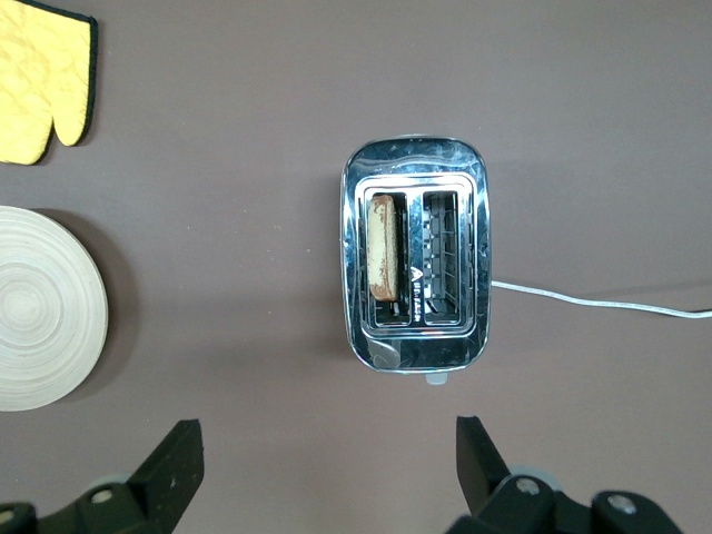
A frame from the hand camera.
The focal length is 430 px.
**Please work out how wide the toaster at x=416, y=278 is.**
approximately 15.3 cm

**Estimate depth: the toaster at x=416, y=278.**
approximately 44.7 cm

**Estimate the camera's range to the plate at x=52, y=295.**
approximately 63.9 cm

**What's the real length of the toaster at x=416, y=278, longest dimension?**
approximately 24.8 cm

